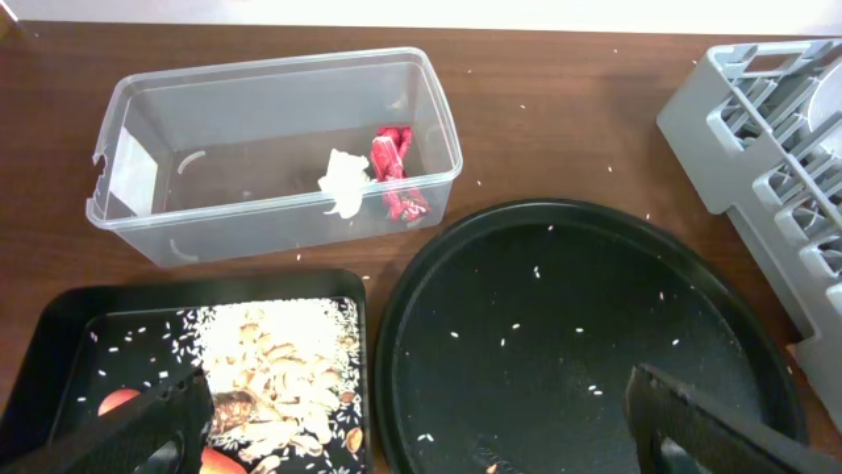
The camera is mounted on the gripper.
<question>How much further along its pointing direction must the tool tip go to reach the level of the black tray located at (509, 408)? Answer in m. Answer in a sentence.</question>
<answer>Measured along the approach axis, the fingertips are short of the black tray located at (509, 408) by 0.19 metres.</answer>
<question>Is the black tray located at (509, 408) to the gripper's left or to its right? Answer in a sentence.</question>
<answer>For alignment with the black tray located at (509, 408), the direction of travel is right.</answer>
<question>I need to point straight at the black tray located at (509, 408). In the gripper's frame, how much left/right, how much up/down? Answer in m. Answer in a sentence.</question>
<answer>In the gripper's frame, pointing the fingers straight at the black tray located at (509, 408) calls for a shift of 0.08 metres right and 0.22 metres down.</answer>
